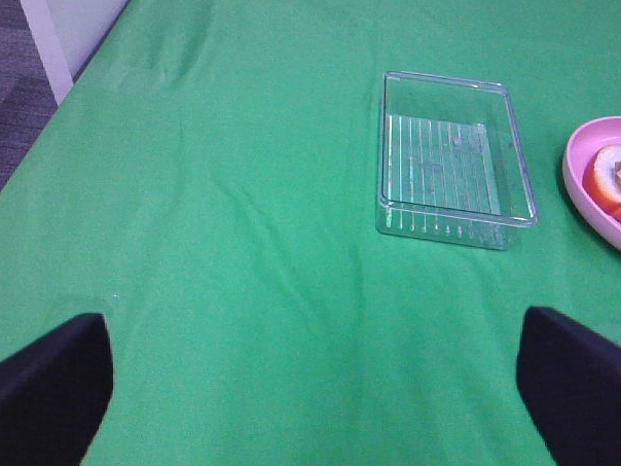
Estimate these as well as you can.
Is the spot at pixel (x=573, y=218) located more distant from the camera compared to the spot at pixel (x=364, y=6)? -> nope
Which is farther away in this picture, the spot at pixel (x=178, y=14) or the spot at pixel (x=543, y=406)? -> the spot at pixel (x=178, y=14)
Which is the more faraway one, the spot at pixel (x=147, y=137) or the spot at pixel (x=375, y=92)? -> the spot at pixel (x=375, y=92)
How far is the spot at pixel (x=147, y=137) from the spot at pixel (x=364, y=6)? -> 37.5 cm
